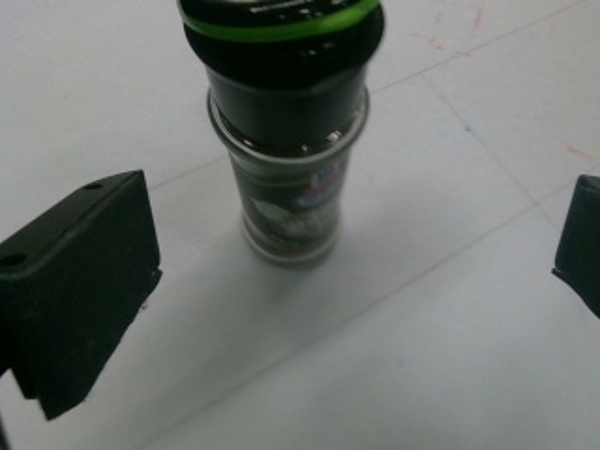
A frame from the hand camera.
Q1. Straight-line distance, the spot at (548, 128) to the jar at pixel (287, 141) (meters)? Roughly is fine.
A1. 0.17

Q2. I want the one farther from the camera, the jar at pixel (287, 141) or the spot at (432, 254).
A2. spot at (432, 254)

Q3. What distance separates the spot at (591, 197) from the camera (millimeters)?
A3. 73

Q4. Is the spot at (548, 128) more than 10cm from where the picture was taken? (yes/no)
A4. yes

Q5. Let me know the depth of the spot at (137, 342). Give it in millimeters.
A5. 156

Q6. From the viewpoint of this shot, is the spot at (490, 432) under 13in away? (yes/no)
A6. yes

